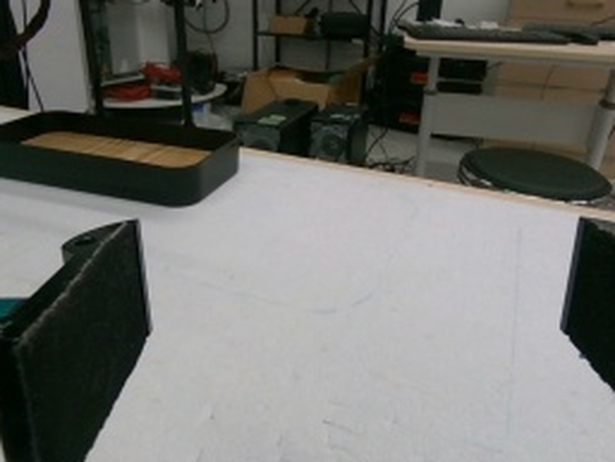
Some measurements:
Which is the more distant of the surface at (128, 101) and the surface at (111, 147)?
The surface at (128, 101)
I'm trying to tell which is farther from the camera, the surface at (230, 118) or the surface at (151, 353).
The surface at (230, 118)
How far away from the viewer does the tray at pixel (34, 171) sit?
0.39 metres
